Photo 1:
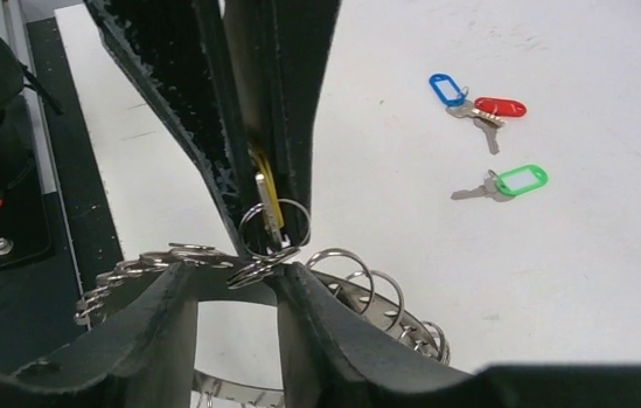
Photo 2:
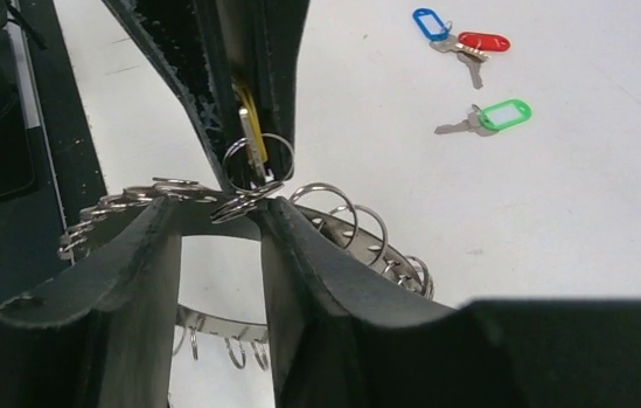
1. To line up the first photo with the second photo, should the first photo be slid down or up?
Up
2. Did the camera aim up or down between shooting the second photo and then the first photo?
Up
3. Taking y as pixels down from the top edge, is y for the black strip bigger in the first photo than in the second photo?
Yes
